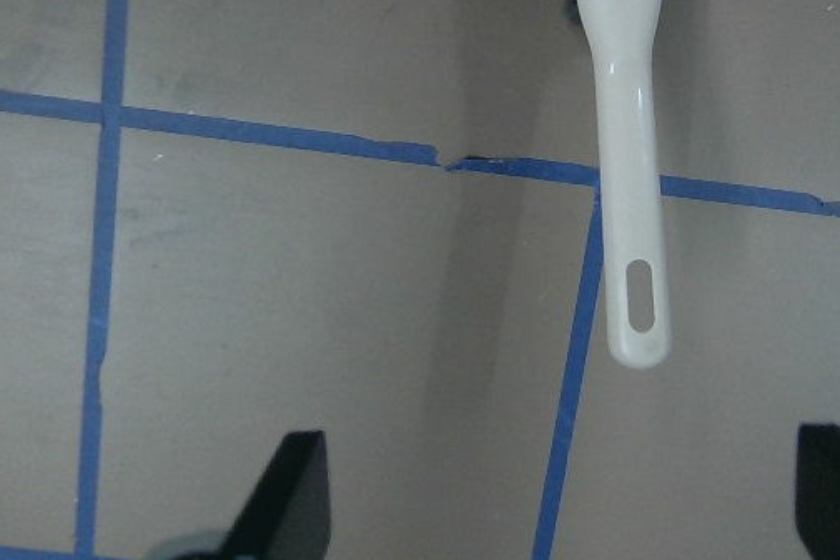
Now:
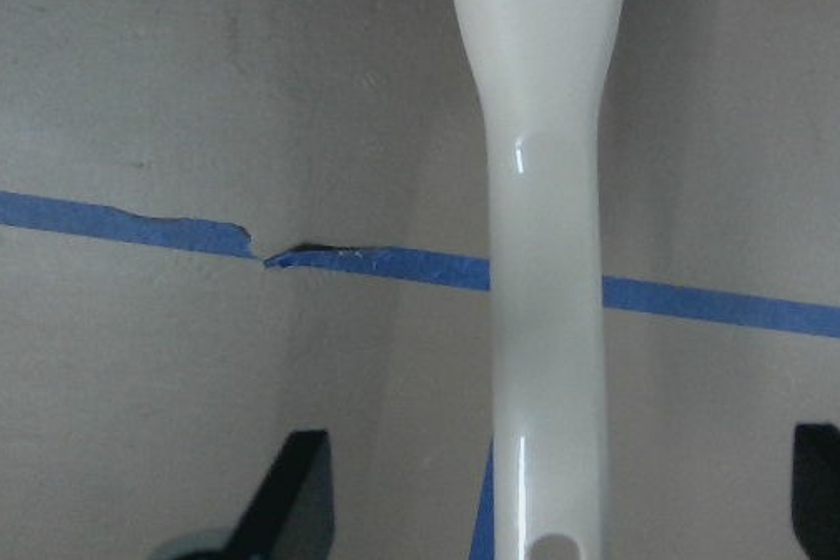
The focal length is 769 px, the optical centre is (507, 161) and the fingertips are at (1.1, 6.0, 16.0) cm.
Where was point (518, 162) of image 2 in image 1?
[612, 78]
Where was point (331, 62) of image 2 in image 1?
[489, 46]
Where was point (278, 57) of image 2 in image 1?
[459, 44]
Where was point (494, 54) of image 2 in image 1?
[598, 15]
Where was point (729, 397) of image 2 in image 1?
[727, 250]
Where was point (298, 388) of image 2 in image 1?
[462, 249]
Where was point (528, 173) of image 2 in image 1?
[618, 84]
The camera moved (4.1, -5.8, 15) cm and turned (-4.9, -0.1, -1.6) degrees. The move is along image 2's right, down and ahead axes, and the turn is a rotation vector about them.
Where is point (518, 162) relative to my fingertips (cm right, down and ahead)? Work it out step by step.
In image 1: (612, 78)
Lens distortion: small
With the camera's turn undone = (612, 78) rotated by (4.9, 0.1, 1.6) degrees = (618, 14)
Disparity in y = 14 - 162 = -148 px
Pixels from centre = 14 - 161 = -147 px
Depth = (focal length · move down - pixels from centre · move ahead) / disparity = (769 · (-5.8) - (-147) · 15) / (-148) = (-4460.2 - (-2205)) / (-148) = -2255.2 / (-148) = 15.2 cm
Right of the camera = (x - centre x) · depth / focal length = (518 - 507) · 15.2 / 769 = 0.2 cm
Down from the camera = (y - centre y) · depth / focal length = (162 - 161) · 15.2 / 769 = 0.0 cm
Offset = (right, down, depth) - fingertips = (0.2, 0.0, 15.2) - (1.1, 6.0, 16.0) = (-0.9, -6.0, -0.8) cm
Between the fingers? no
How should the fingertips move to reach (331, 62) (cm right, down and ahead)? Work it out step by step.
In image 1: (489, 46)
Lens distortion: small
With the camera's turn undone = (489, 46) rotated by (4.9, 0.1, 1.6) degrees = (494, -23)
Disparity in x = 494 - 331 = 163 px
Pixels from centre = 494 - 507 = -13 px
Depth = (focal length · move right - pixels from centre · move ahead) / disparity = (769 · 4.1 - (-13) · 15) / 163 = (3152.9 - (-195)) / 163 = 3347.9 / 163 = 20.5 cm
Right of the camera = (x - centre x) · depth / focal length = (331 - 507) · 20.5 / 769 = -4.7 cm
Down from the camera = (y - centre y) · depth / focal length = (62 - 161) · 20.5 / 769 = -2.6 cm
Offset = (right, down, depth) - fingertips = (-4.7, -2.6, 20.5) - (1.1, 6.0, 16.0) = (-5.8, -8.6, 4.5) cm
Between the fingers? no
